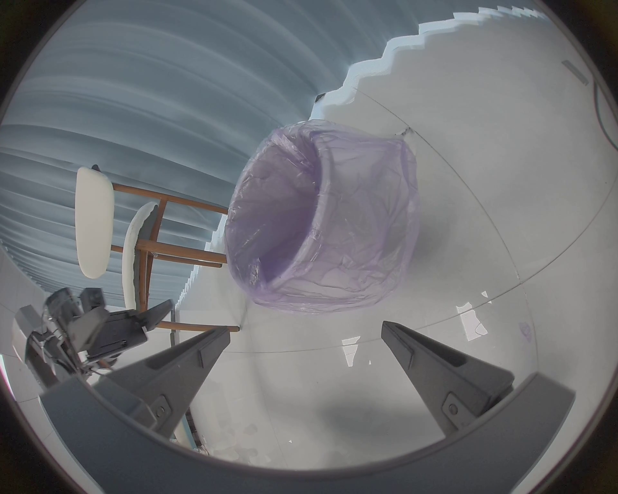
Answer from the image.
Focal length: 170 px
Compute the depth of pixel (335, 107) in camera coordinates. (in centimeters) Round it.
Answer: 47cm.
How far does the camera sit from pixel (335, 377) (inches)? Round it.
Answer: 13in.
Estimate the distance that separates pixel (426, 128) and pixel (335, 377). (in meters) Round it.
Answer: 0.61m.
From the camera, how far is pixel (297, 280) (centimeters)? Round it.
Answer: 16cm.
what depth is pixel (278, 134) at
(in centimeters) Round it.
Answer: 21cm.
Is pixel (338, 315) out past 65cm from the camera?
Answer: No.
